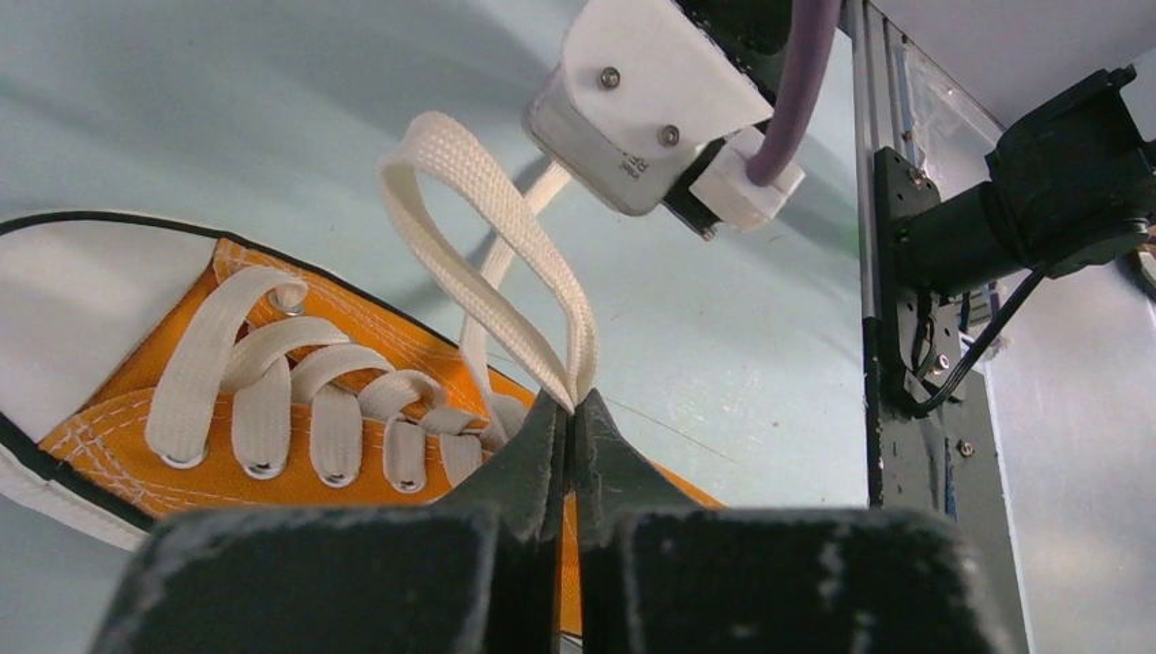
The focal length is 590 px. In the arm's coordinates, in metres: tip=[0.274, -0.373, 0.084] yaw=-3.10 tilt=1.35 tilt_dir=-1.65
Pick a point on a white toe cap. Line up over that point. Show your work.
White toe cap: at (77, 300)
Going straight down, the gripper lands at: (468, 458)
Offset right in the image ~ -0.111 m
Offset up in the image ~ 0.015 m
Image right, in the arm's axes = (cos(yaw), sin(yaw)) = (cos(-3.10), sin(-3.10)) = (-0.999, -0.042)
Image up, in the arm's axes = (-sin(yaw), cos(yaw)) = (0.042, -0.999)
Move = offset right * image right + offset up * image up = -0.111 * (-0.999, -0.042) + 0.015 * (0.042, -0.999) = (0.112, -0.010) m
Target = tip + move = (0.274, -0.373) + (0.112, -0.010) = (0.386, -0.383) m
Distance to move = sqrt(0.112**2 + (-0.010)**2) = 0.112 m
Lined up before the move (within 0.02 m)? 0.112 >= 0.02, so no
